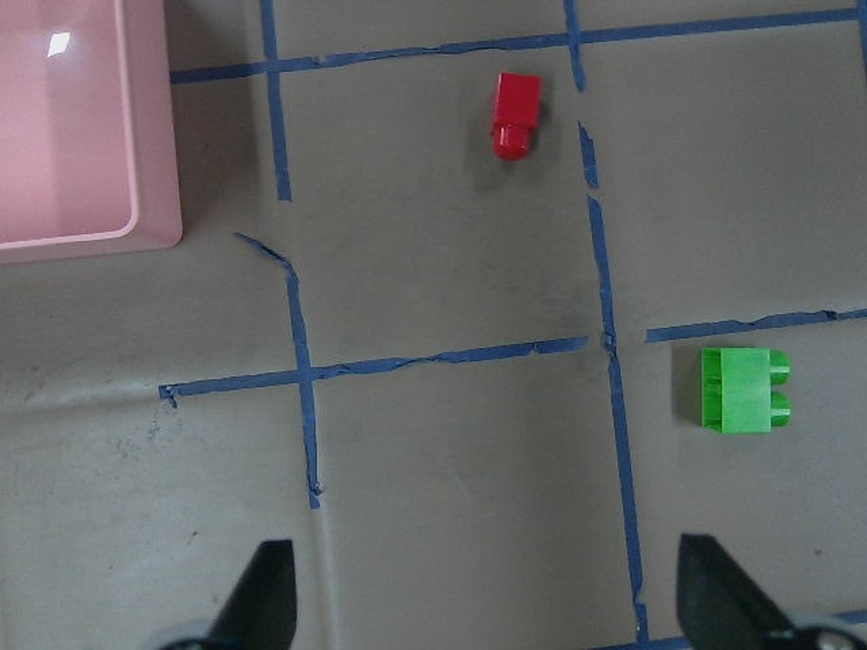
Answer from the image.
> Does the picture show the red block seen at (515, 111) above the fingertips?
Yes.
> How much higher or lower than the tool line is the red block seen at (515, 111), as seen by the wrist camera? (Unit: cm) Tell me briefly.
Estimate: 17.9 cm up.
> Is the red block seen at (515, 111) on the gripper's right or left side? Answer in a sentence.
I'm going with right.
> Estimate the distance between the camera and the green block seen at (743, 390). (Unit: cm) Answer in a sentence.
Its depth is about 45.9 cm.
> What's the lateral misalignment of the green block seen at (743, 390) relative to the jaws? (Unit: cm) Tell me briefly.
21.1 cm right.
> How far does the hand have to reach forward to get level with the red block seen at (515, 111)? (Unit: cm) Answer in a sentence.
That'd be 31.9 cm.
